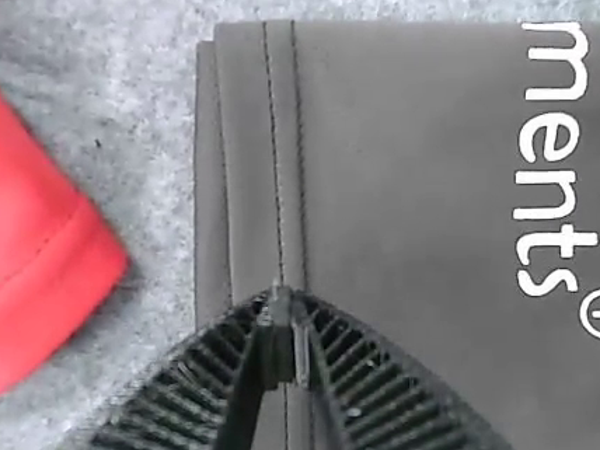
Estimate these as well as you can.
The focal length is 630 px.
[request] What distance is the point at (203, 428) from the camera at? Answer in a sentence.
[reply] I'd estimate 9.2 centimeters.
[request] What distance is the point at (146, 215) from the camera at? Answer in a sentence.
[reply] I'd estimate 16.3 centimeters.
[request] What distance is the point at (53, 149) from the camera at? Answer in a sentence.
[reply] I'd estimate 16.3 centimeters.
